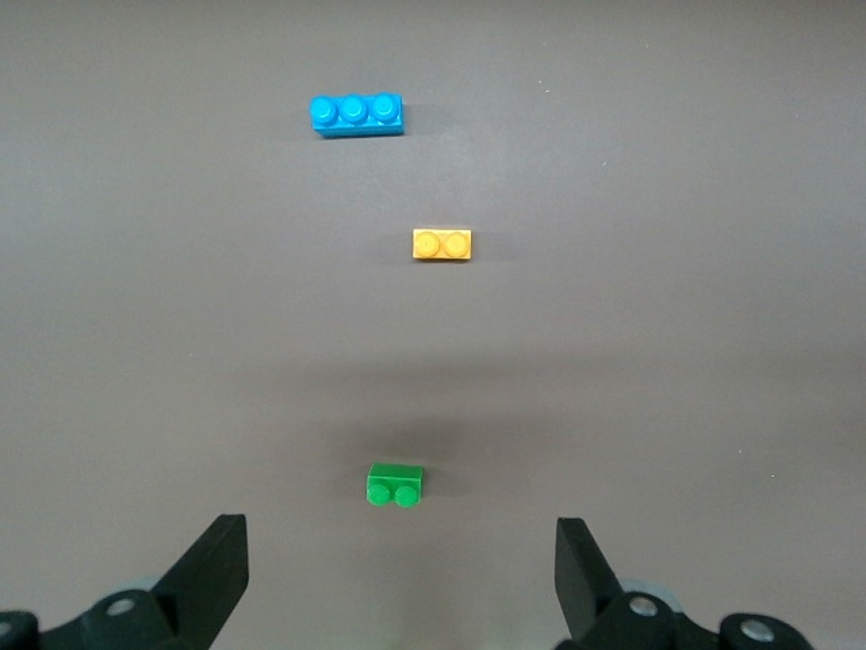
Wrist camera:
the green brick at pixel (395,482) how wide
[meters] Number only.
0.045
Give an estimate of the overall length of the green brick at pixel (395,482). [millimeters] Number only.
64
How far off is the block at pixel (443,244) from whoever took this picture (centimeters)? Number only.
56.1
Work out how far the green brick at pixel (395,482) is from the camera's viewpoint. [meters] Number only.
0.610
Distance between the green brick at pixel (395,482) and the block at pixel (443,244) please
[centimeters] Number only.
27.8
